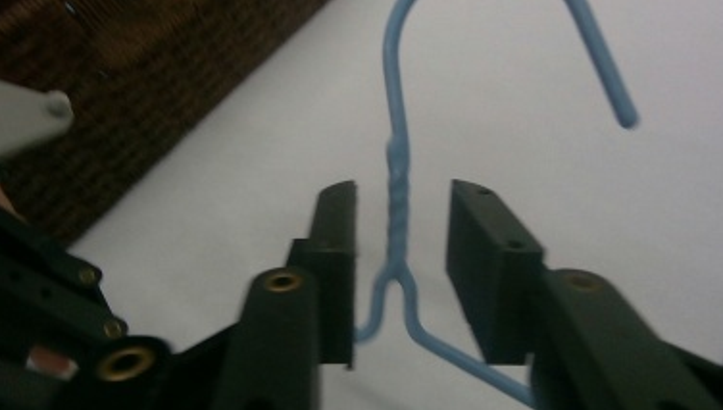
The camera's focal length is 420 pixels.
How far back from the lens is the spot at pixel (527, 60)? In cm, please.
Roughly 27.1 cm from the viewpoint.

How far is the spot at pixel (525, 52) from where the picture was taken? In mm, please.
Roughly 275 mm from the viewpoint.

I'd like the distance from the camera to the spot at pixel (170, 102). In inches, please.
I'd estimate 11.2 in.

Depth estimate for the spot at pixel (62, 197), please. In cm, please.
Depth: 25.6 cm.

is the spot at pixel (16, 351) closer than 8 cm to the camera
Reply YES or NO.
NO

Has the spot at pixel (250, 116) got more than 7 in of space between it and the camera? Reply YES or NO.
YES

